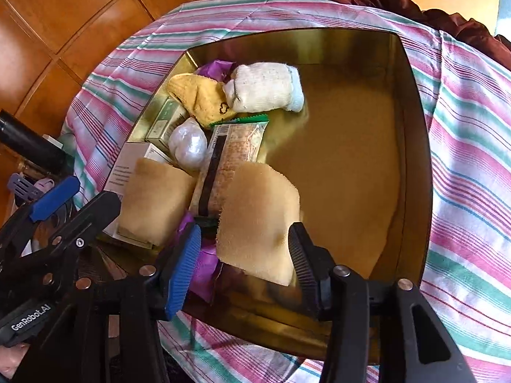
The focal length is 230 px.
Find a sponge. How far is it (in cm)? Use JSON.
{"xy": [262, 205], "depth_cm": 12.9}
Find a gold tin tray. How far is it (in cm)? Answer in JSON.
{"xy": [355, 151], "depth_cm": 18.4}
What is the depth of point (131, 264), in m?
0.172
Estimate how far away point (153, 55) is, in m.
0.456
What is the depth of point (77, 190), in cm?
16.8
